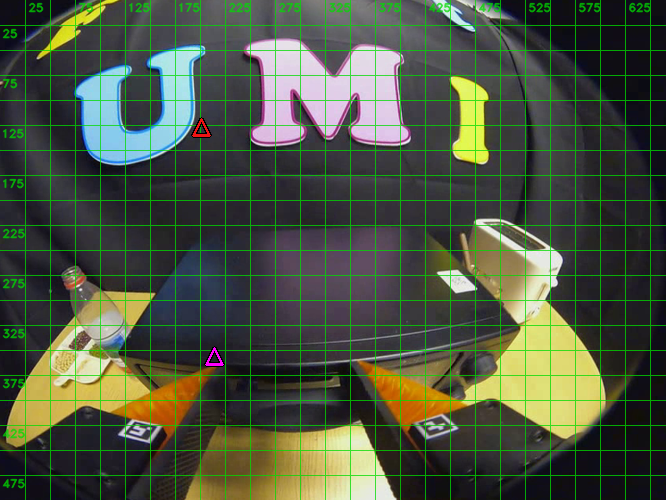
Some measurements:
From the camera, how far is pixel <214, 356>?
130 millimetres.
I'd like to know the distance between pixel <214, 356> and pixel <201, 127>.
521 millimetres.
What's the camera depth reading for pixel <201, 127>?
429 millimetres.
